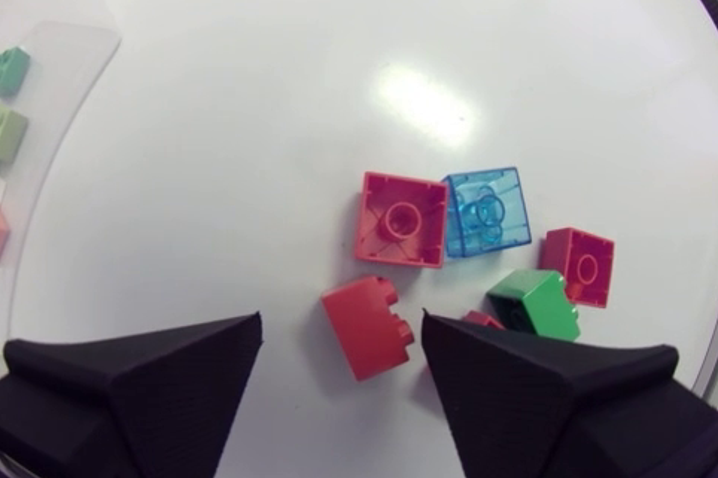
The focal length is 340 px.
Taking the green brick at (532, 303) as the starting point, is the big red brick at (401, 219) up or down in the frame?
up
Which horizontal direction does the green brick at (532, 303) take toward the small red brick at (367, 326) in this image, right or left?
left
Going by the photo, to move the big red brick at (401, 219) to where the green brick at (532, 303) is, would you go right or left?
right
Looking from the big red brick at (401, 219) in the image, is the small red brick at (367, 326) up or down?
down
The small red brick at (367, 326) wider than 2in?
no
